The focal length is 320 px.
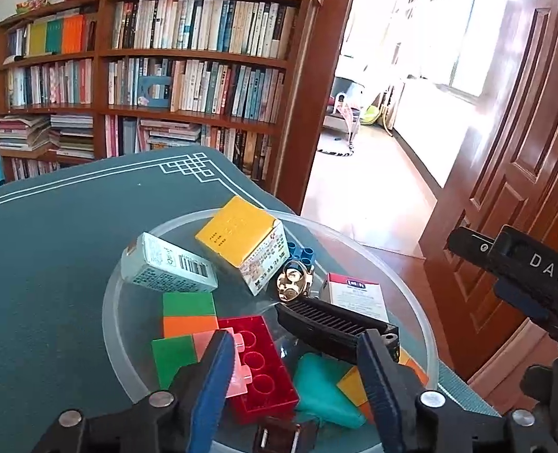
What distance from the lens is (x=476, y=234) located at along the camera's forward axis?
171mm

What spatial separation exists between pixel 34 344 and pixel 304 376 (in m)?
0.194

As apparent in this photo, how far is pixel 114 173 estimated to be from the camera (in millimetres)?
382

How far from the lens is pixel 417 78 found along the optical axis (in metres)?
3.781

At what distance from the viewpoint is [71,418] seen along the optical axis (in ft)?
0.195

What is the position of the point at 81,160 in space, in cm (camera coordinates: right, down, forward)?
(-94.2, -33.5, 129.6)

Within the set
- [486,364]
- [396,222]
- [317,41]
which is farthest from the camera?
[396,222]

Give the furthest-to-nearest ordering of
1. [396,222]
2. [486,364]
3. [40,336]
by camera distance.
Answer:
1. [396,222]
2. [486,364]
3. [40,336]

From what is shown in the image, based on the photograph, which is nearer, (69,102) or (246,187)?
(246,187)

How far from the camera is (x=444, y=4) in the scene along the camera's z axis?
9.235ft

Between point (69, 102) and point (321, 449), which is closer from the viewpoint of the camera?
point (321, 449)

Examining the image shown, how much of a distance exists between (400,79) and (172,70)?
387.5cm

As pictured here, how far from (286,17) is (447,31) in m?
3.038

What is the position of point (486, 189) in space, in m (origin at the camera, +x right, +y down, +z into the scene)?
(0.865, -0.176, 1.138)

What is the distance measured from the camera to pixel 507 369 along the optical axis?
757 millimetres

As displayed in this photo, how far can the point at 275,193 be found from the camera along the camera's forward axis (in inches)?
60.11

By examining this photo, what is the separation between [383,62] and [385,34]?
1.492 ft

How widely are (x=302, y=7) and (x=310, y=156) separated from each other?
67.4cm

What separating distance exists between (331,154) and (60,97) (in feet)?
7.547

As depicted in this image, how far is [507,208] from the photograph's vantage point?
966mm

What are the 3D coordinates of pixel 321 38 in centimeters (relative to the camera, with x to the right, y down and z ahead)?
(16.0, -76.0, 111.8)

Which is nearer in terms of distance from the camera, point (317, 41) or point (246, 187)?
point (246, 187)

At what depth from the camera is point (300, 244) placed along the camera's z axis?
297 mm
